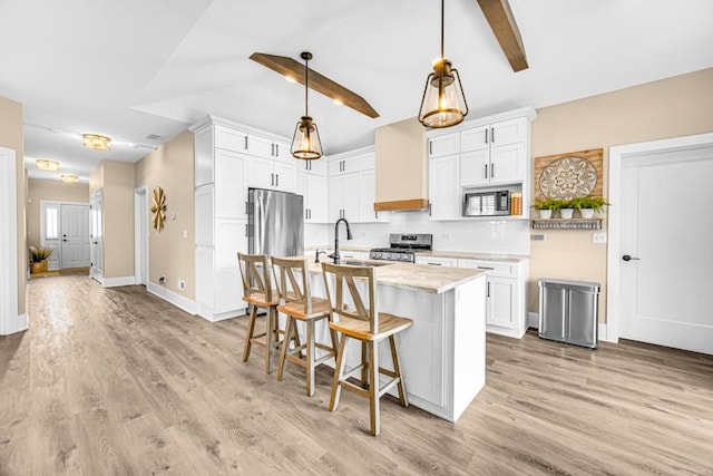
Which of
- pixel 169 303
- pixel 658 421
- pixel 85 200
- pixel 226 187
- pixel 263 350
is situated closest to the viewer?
pixel 658 421

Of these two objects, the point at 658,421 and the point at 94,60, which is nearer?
the point at 658,421

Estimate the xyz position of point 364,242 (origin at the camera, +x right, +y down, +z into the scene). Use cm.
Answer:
(15, 8, 549)

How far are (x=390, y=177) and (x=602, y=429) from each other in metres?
3.58

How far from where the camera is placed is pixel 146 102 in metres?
3.68

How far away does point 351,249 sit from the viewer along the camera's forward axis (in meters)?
5.14

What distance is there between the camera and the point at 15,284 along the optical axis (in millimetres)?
3537

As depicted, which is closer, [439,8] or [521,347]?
[439,8]

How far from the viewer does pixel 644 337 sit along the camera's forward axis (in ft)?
10.6

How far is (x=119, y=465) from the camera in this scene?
1566mm

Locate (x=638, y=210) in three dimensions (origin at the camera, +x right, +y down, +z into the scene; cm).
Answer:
(302, -30, 325)

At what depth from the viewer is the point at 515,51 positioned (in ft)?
9.37

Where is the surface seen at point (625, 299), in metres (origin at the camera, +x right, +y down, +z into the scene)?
(2.98, 0.68, 3.36)

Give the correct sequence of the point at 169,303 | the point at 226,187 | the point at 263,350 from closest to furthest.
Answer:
the point at 263,350
the point at 226,187
the point at 169,303

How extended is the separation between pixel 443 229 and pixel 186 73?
12.2 feet

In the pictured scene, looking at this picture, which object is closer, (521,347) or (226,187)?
(521,347)

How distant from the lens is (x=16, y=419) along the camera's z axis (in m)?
1.92

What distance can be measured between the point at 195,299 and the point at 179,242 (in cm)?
104

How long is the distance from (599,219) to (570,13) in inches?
79.0

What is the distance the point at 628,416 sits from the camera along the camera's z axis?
1960 mm

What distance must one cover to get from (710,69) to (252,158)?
4993 millimetres

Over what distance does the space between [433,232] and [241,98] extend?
331cm

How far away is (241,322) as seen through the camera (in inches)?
156
